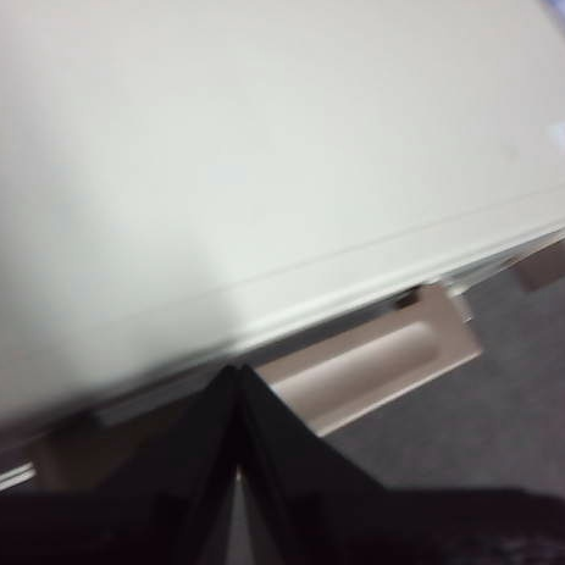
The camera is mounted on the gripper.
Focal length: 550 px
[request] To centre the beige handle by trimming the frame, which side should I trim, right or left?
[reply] left
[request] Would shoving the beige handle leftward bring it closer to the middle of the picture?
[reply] yes
